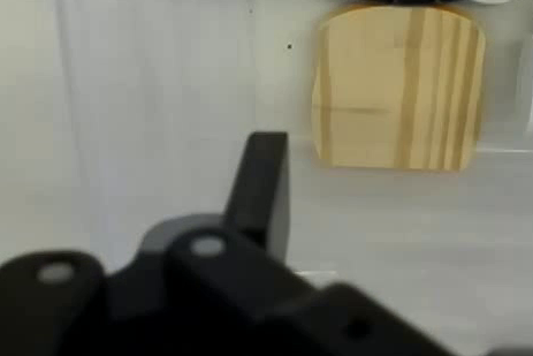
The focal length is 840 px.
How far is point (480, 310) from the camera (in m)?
0.39
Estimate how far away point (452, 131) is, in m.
0.34
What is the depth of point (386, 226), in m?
0.37
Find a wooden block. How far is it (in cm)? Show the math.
Pixel: (401, 54)
Endpoints: (314, 83), (481, 91)
Apparent size = √((481 - 314)² + (91 - 83)²) = 167 px
Physical size ≈ 6.5 cm
Depth = focal length × physical size / apparent size = 840 × 6.5 / 167 = 32.7 cm
